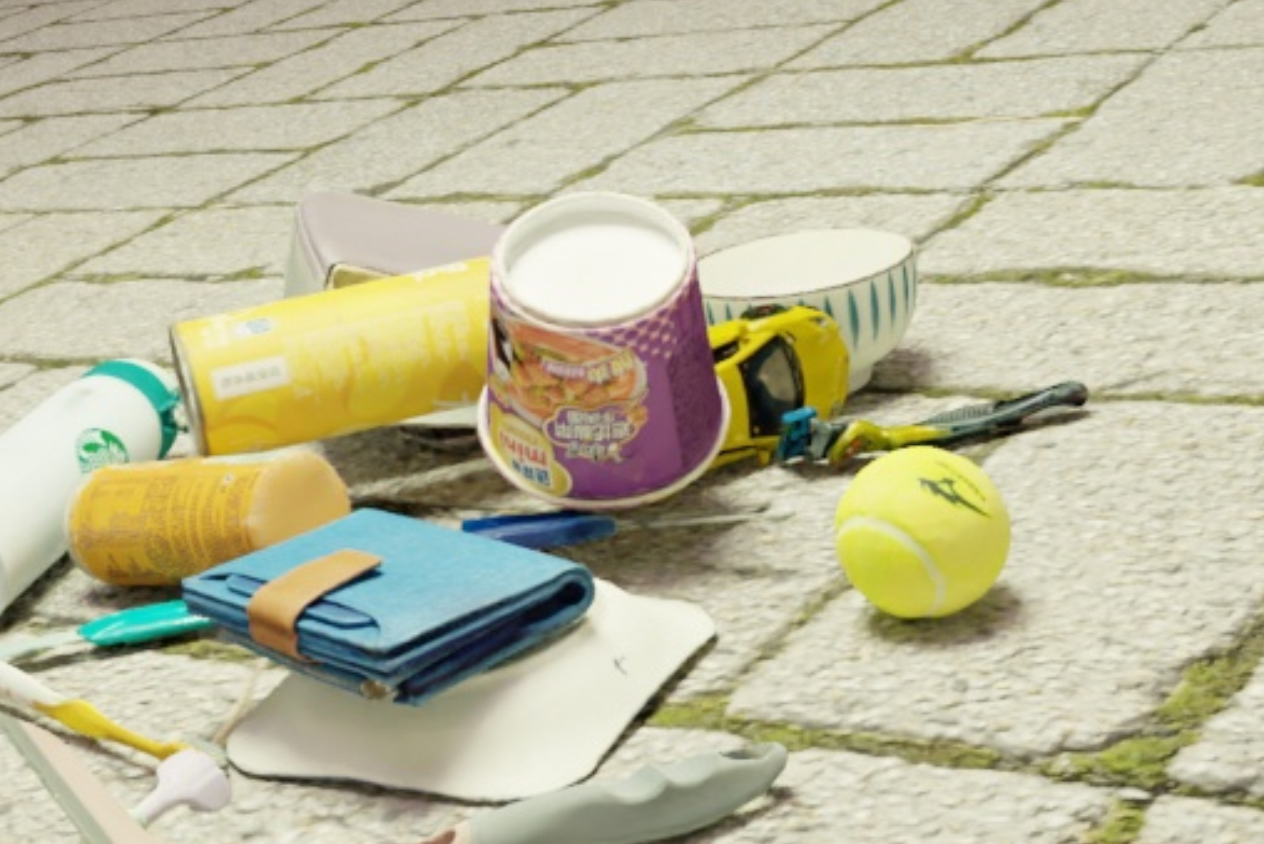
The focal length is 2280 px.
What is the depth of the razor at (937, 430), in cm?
103.3
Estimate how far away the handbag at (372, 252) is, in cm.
121.5
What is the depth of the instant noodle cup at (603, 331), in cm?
96.5
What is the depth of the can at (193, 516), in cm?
103.3
